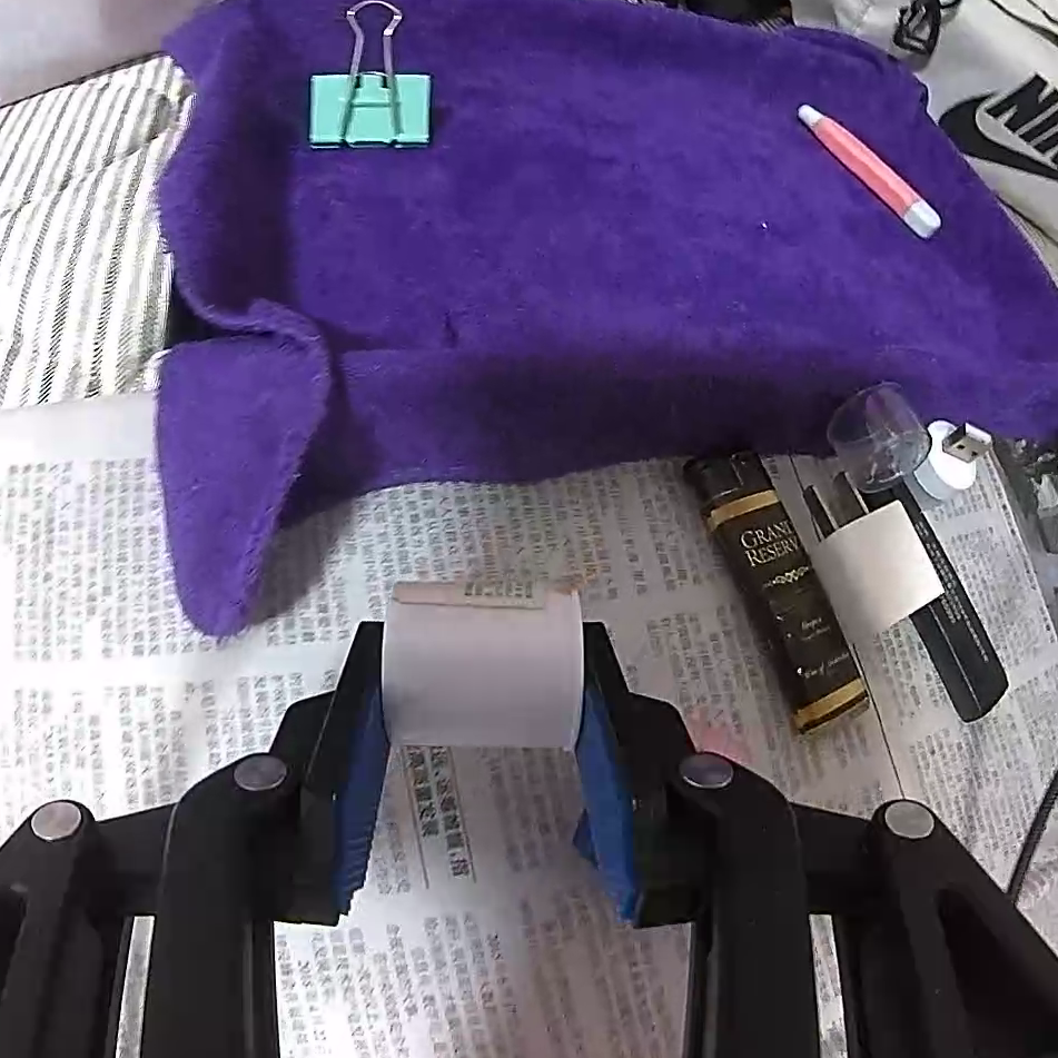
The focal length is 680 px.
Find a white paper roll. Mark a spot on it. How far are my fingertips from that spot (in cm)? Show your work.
Where the fingertips would meet: at (478, 647), depth ≈ 13.1 cm
White paper roll: at (481, 662), depth ≈ 9.9 cm
Forward = object depth - fingertip depth = 9.9 - 13.1 = -3.2 cm
Right of the fingertips ≈ 0.0 cm
Down from the fingertips ≈ -0.6 cm
Total distance = √(forward² + right² + down²) = √((-3.2)² + 0.0² + (-0.6)²) = 3.3 cm
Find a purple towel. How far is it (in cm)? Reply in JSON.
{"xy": [616, 260], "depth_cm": 20.7}
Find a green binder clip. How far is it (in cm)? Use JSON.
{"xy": [357, 110], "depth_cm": 21.1}
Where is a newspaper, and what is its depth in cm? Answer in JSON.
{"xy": [481, 994], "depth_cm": 11.0}
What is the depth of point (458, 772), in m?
0.136
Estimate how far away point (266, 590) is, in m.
0.148
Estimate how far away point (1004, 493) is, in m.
0.195
